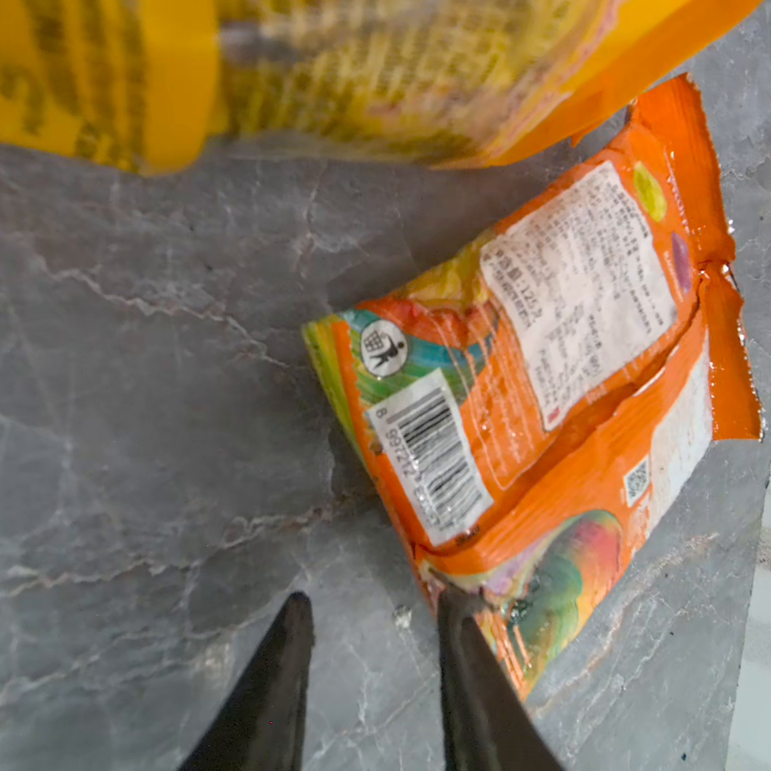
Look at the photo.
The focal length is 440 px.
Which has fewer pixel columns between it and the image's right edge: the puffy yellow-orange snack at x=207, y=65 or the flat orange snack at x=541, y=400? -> the flat orange snack
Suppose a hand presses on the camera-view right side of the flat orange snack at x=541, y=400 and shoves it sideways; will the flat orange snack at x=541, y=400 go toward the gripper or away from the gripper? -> toward the gripper
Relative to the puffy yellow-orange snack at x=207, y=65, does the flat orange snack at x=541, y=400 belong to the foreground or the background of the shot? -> the background
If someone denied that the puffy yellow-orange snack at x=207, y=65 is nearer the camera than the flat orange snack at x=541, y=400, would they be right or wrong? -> wrong
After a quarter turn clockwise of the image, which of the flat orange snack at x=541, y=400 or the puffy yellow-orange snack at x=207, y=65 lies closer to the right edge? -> the puffy yellow-orange snack
